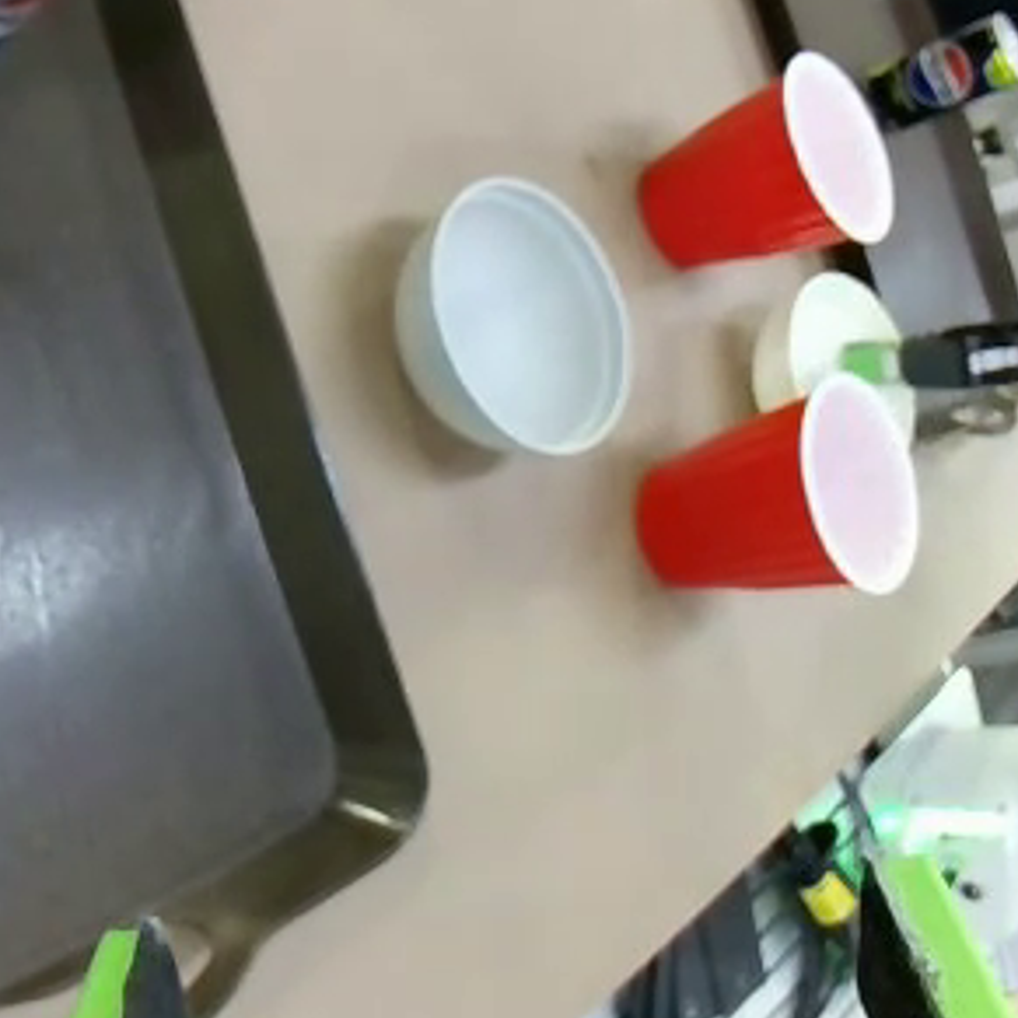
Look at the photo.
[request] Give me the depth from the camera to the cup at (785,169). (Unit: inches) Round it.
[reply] approx. 22 inches
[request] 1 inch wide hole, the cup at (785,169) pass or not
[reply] no
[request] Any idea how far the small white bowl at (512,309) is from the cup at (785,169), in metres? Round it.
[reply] approx. 0.15 metres
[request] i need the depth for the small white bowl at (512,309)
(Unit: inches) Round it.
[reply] approx. 22 inches
